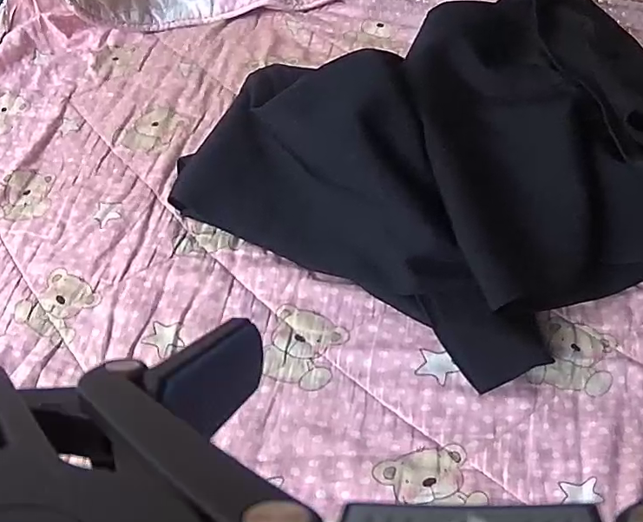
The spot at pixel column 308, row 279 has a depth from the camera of 42.8 centimeters.
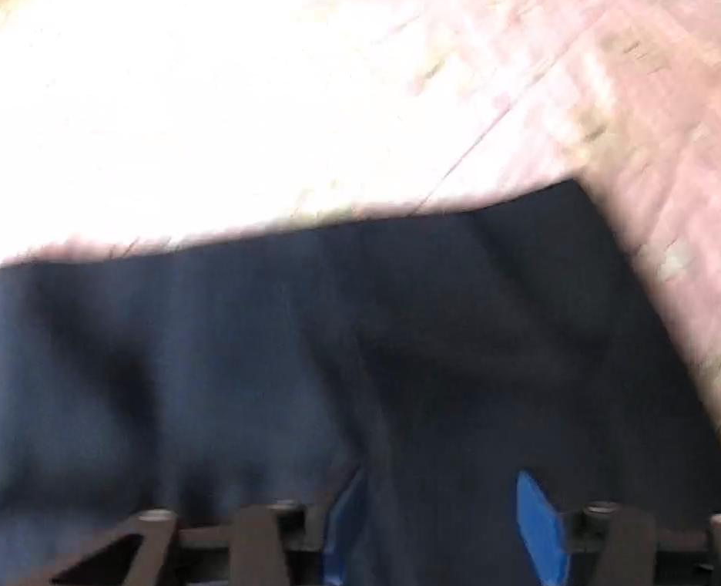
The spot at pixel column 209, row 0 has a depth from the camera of 40.2 centimeters.
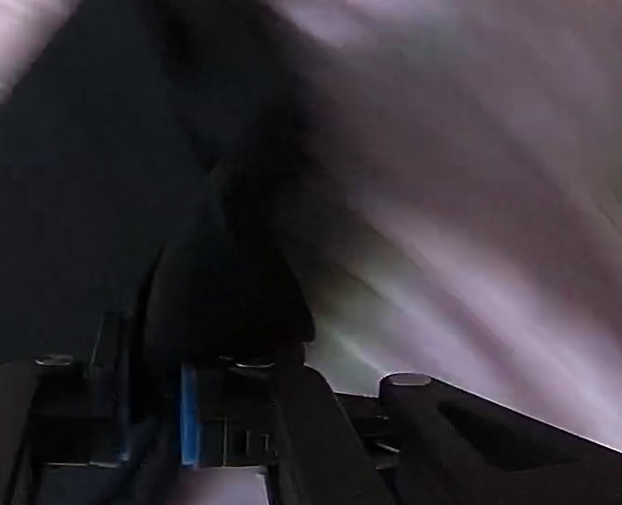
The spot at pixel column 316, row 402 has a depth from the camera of 9.3 centimeters.
